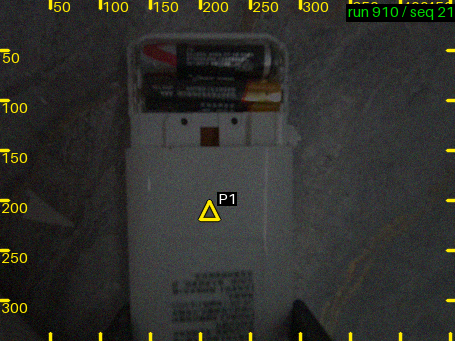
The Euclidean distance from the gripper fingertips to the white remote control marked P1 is 4.2 cm.
